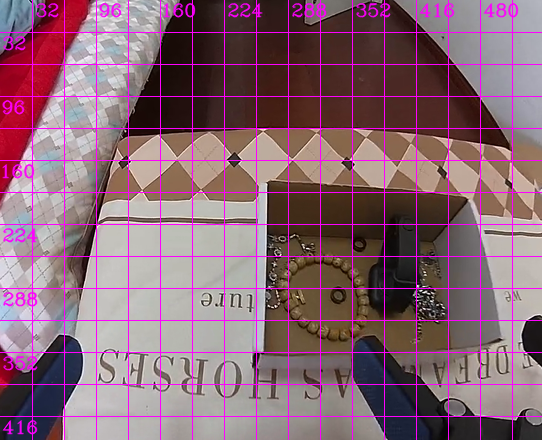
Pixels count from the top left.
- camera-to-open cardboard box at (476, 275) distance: 23 cm.
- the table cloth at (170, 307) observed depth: 25 cm.
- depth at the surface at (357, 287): 27 cm.
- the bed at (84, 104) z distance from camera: 38 cm.
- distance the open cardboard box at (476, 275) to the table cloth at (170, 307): 25 cm.
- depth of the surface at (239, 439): 20 cm.
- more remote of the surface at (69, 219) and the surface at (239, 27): The surface at (239, 27).
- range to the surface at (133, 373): 22 cm.
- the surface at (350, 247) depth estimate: 29 cm.
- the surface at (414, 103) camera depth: 118 cm.
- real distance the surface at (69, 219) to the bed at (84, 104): 18 cm.
